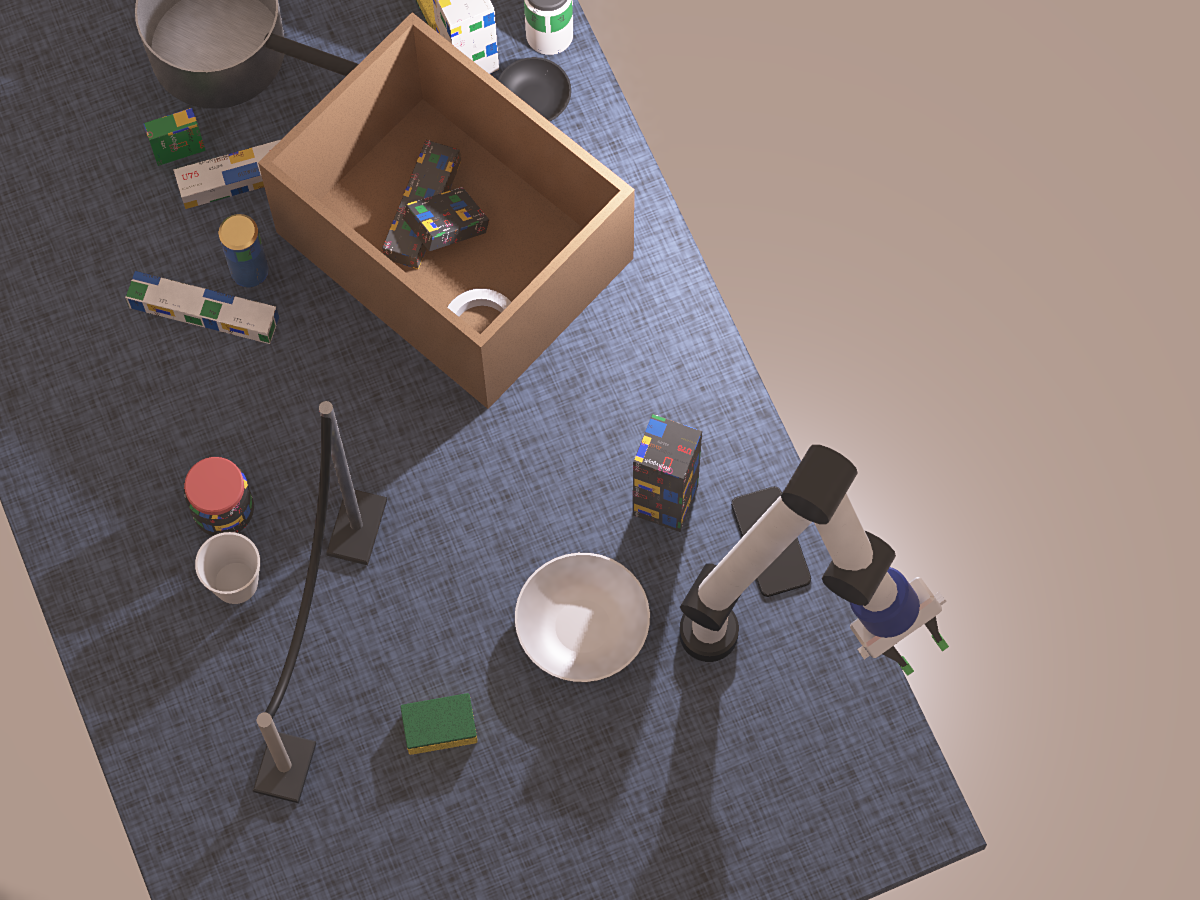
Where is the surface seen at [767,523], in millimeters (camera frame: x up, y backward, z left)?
(-83, -3237, -189)

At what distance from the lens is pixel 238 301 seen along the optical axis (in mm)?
3934

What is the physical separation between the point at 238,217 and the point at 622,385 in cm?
56.7

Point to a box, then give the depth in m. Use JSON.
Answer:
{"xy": [202, 307], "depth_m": 3.931}

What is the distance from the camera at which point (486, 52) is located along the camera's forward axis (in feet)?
13.231

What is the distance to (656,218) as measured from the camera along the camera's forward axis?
13.173 feet

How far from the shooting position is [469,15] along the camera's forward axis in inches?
154.55

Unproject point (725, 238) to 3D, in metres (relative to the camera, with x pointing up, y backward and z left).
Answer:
(0.370, -5.028, -0.220)

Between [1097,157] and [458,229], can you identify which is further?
[1097,157]

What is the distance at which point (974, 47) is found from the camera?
515.6 cm

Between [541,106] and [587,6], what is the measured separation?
1162mm

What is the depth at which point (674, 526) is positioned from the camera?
3839mm

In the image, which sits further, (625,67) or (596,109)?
(625,67)

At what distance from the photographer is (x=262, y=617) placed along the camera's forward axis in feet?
12.516

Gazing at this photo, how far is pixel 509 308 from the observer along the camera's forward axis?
372.9 cm

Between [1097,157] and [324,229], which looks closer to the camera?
[324,229]

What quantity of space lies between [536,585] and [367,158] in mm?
685

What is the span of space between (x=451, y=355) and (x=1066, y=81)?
1.734 metres
